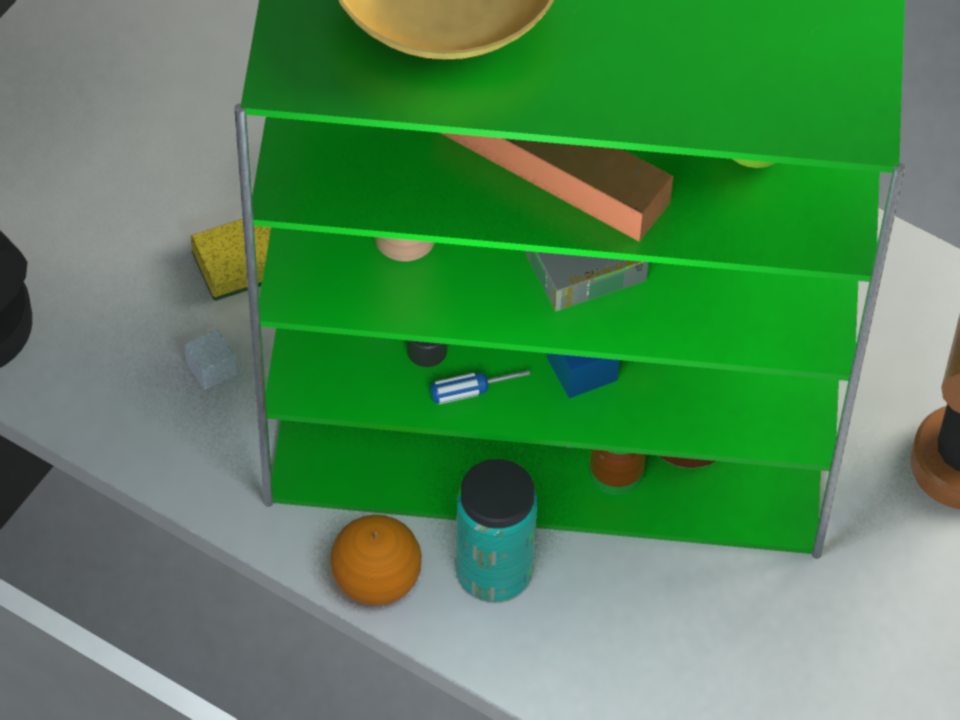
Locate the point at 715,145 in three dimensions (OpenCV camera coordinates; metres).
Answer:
(0.182, -0.166, 2.473)

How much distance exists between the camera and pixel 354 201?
262.0 centimetres

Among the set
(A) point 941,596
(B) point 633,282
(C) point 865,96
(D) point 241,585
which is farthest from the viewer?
(D) point 241,585

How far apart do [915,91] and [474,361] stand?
5.247ft

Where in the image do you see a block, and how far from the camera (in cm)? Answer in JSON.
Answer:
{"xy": [210, 359], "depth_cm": 303.1}

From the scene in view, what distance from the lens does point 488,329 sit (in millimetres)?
2732

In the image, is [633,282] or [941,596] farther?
[941,596]

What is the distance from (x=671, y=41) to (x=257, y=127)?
2.605 ft

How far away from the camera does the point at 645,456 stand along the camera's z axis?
3.013 meters

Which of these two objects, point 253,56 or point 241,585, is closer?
point 253,56

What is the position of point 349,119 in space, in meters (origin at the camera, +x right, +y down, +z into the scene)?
(-0.101, -0.187, 2.483)

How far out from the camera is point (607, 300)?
9.023 feet

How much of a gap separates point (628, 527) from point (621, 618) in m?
0.092

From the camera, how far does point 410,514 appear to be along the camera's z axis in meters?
2.979

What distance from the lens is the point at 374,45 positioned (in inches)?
99.24

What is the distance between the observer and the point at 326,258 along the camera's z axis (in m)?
2.769

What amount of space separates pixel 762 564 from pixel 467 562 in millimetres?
282

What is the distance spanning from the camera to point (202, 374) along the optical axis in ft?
9.941
